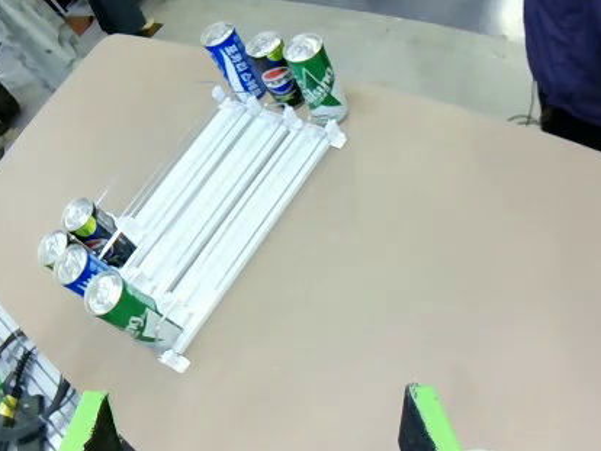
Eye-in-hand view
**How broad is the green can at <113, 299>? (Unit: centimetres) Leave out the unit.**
4.6

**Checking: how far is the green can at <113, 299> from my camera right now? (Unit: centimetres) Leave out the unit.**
54.5

